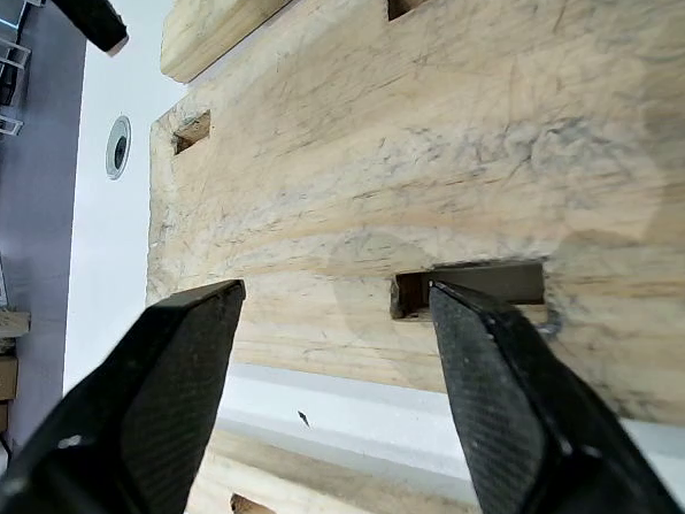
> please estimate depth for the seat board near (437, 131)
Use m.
About 0.104 metres.
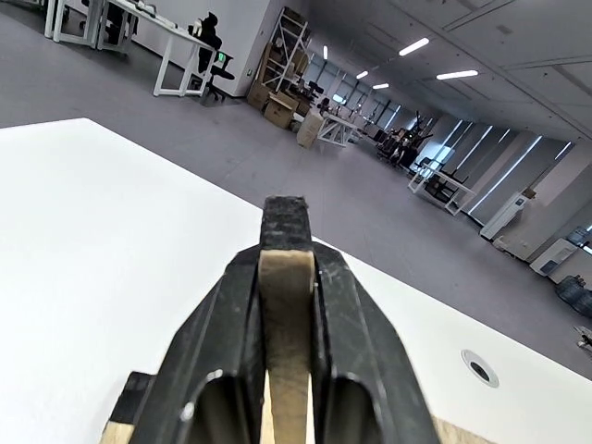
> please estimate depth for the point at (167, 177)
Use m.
About 0.417 metres.
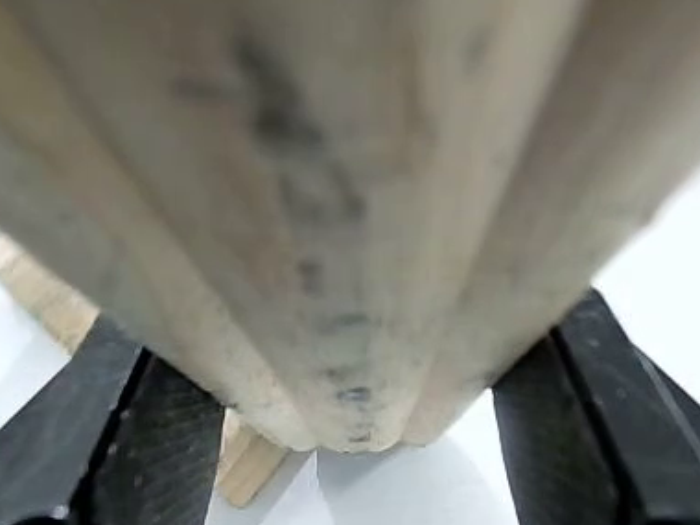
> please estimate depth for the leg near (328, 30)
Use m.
About 0.037 metres.
